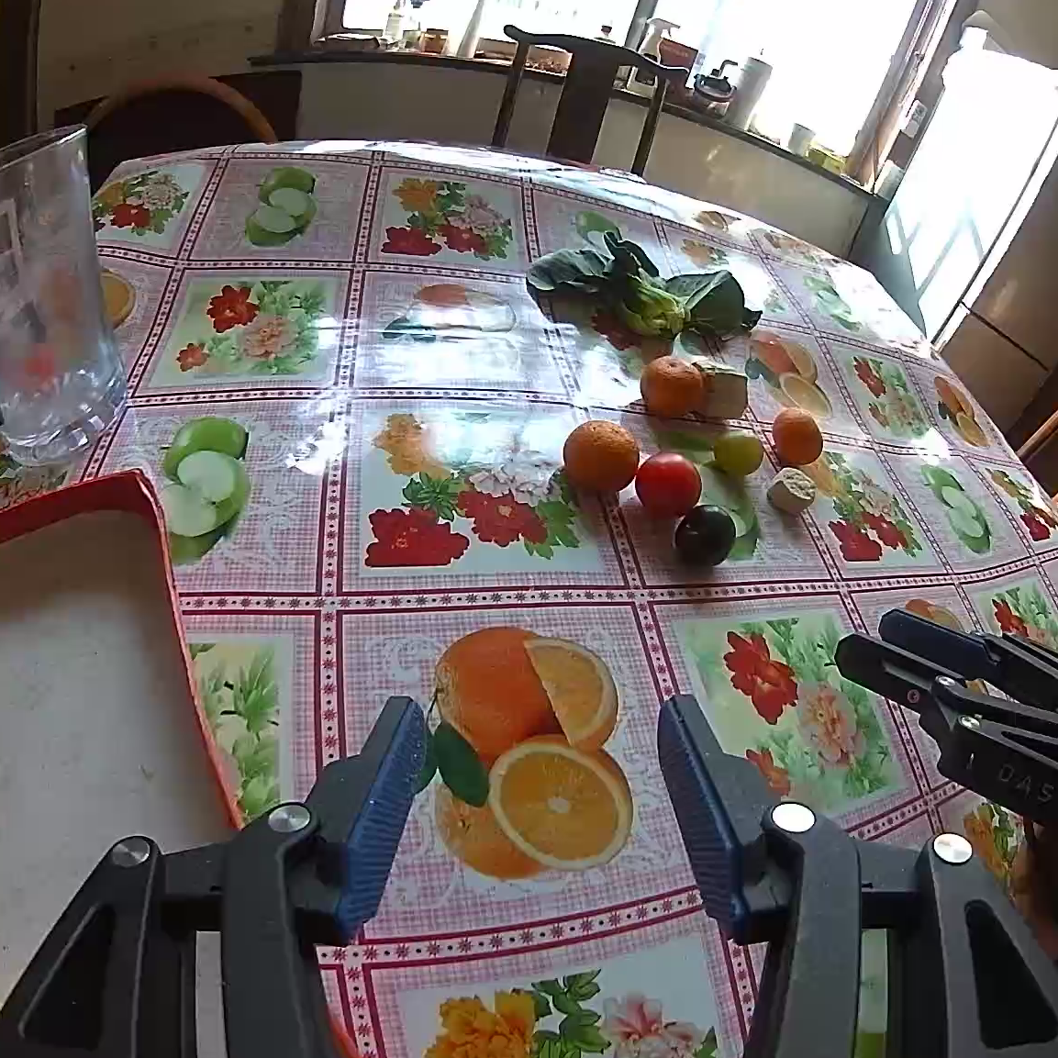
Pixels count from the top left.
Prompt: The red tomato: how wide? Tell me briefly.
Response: 3.1 centimeters or so.

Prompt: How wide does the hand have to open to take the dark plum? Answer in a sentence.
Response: I'd say 2.9 centimeters.

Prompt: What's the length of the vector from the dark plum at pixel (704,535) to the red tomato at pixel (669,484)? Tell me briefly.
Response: Roughly 2.9 centimeters.

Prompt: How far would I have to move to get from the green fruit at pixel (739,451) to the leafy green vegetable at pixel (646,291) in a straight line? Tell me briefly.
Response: Around 13.8 centimeters, point to point.

